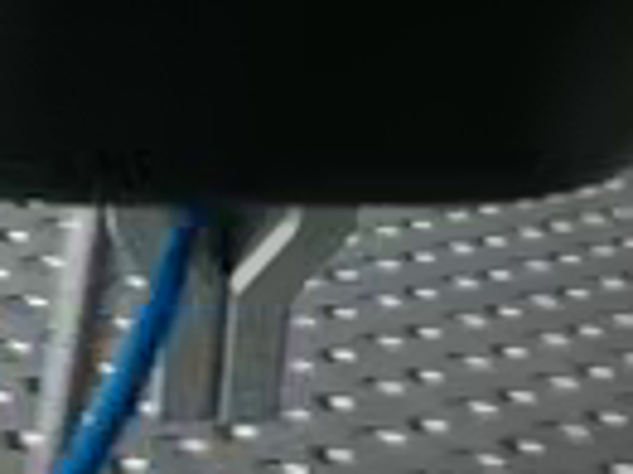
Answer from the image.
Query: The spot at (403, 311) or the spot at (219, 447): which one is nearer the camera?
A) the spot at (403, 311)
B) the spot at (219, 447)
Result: B) the spot at (219, 447)
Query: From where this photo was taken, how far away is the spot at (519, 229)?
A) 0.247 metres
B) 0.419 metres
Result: B) 0.419 metres
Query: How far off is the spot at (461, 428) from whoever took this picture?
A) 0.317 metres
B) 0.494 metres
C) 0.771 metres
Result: A) 0.317 metres
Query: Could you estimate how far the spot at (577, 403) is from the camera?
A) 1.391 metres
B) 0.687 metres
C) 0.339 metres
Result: C) 0.339 metres
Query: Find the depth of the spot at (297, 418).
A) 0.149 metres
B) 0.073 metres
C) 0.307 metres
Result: C) 0.307 metres
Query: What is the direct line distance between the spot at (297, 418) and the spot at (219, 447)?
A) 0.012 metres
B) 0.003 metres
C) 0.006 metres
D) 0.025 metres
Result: D) 0.025 metres
